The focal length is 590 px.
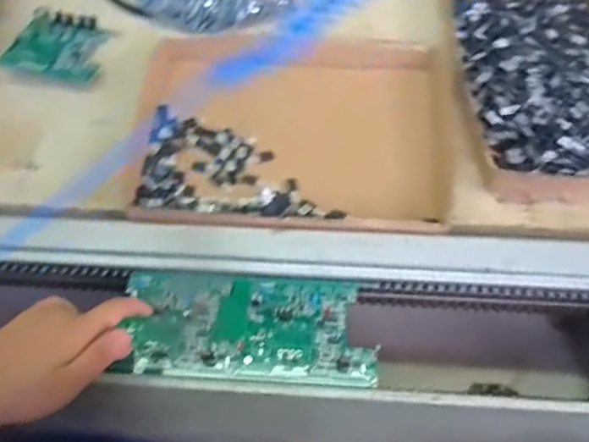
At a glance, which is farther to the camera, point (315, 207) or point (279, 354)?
point (315, 207)

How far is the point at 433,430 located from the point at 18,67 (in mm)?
601

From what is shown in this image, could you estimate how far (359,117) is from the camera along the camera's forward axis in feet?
2.035

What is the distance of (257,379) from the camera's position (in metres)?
0.475

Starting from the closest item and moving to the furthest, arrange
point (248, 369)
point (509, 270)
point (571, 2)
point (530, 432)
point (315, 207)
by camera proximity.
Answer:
point (530, 432) → point (248, 369) → point (509, 270) → point (315, 207) → point (571, 2)

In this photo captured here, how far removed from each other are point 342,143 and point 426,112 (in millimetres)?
95

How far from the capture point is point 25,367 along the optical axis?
389 mm

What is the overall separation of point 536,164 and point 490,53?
15.5 cm

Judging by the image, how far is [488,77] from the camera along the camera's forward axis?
657mm

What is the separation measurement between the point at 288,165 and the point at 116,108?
21.2 centimetres

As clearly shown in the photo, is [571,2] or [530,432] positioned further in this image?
[571,2]

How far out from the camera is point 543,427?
1.436ft

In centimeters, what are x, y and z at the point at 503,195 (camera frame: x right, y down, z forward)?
(21.2, -2.6, 59.9)

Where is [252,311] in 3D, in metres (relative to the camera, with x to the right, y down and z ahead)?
(-0.036, 0.078, 0.512)

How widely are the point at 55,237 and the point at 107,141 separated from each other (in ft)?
0.429

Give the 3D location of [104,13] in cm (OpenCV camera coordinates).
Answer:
(-24.1, -26.3, 74.9)

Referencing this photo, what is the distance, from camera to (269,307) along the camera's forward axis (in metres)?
0.516

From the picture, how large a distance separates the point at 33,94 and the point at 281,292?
386 mm

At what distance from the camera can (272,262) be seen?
54.0 cm

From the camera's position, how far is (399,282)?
0.530 m

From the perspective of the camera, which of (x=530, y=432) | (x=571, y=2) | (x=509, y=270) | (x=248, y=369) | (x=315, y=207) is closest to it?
(x=530, y=432)

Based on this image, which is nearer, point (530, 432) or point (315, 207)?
point (530, 432)

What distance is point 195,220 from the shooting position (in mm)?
565
